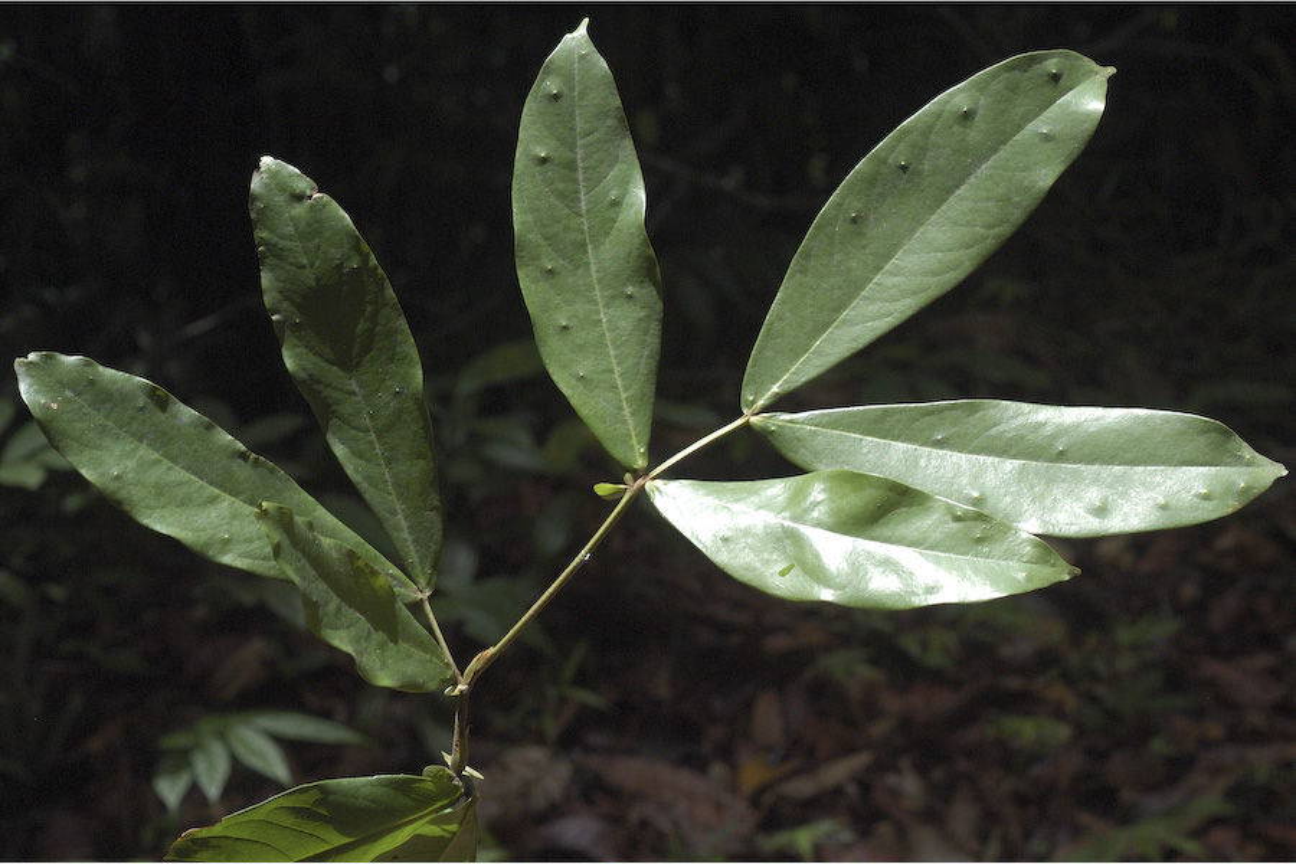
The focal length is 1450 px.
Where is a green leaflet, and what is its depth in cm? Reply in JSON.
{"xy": [1041, 460], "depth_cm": 26.7}
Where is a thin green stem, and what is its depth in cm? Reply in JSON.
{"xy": [550, 594], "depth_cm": 27.9}
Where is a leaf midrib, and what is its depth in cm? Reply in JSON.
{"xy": [1000, 460], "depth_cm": 27.2}
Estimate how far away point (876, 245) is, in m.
0.28
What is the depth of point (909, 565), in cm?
25.2
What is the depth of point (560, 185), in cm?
28.9
